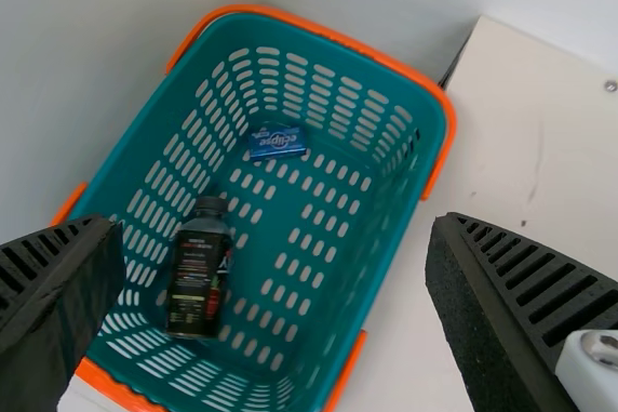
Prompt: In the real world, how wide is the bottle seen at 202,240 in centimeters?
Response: 6.4 cm

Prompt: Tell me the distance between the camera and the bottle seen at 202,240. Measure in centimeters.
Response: 48.2 cm

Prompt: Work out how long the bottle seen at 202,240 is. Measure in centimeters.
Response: 16.0 cm

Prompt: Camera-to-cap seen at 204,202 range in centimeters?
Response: 51.2 cm

